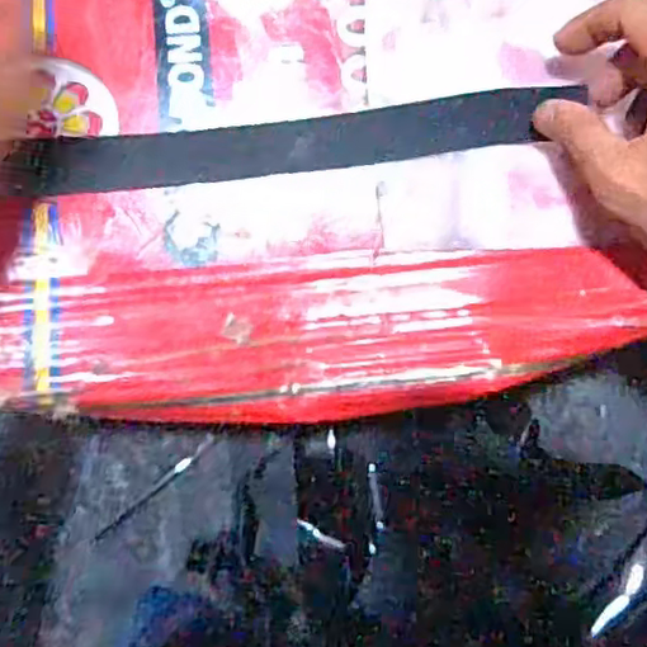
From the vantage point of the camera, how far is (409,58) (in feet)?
1.217

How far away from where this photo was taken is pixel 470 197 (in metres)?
0.368

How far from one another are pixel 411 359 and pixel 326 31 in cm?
16.7

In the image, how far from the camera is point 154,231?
0.371m

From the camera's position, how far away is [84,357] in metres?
0.362

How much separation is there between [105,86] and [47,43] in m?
0.034

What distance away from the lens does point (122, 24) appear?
1.214 ft

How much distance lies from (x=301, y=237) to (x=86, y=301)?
0.100m

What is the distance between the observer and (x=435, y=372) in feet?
1.221

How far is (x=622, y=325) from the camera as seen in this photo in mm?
350

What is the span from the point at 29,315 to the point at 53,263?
2.4 cm

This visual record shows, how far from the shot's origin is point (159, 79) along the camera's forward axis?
37.5 centimetres

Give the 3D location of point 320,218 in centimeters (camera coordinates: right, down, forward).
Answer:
(-0.2, -5.1, 37.9)

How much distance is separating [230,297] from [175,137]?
0.082 meters

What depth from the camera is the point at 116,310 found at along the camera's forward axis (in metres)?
0.367

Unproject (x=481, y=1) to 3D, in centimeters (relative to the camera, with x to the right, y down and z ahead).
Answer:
(7.8, -16.0, 36.3)

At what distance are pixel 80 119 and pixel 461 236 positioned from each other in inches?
7.43

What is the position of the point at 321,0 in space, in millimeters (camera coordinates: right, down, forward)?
(-2, -161, 370)
